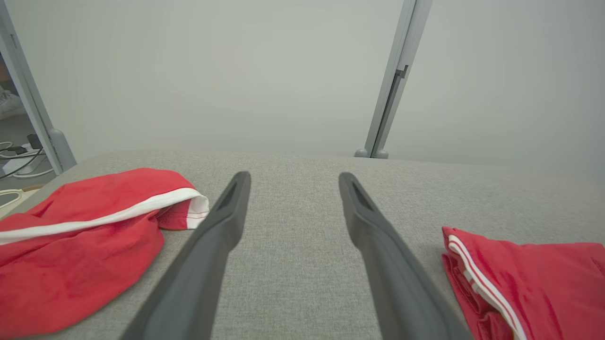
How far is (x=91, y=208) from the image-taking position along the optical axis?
220 mm

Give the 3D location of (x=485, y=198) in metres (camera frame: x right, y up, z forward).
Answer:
(0.286, -0.053, 0.351)

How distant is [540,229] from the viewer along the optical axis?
296 millimetres

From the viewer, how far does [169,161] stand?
384mm

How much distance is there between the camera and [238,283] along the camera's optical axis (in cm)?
20.7

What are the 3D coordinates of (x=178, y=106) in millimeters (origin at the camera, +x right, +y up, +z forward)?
(-346, 163, 655)

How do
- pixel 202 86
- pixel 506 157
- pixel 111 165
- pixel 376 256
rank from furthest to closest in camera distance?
pixel 506 157 > pixel 202 86 > pixel 111 165 > pixel 376 256

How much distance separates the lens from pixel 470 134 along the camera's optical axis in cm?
73.3

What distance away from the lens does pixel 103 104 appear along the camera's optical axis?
2.105ft

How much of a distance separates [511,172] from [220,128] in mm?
718

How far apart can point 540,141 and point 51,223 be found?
1.178 metres

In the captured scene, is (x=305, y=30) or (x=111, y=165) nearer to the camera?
(x=111, y=165)

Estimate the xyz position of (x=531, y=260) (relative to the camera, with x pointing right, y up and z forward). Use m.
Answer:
(0.220, -0.092, 0.210)

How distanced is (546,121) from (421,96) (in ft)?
1.468

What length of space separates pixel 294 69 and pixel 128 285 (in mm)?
566

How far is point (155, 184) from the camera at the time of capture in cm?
25.0

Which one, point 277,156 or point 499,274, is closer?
point 499,274

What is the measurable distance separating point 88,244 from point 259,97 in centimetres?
53.5

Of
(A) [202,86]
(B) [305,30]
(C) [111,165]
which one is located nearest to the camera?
(C) [111,165]

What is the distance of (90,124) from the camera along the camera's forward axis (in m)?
0.674

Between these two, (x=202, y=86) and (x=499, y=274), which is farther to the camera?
(x=202, y=86)

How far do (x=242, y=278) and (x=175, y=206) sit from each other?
4.26 inches

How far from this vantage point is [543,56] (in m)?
0.605
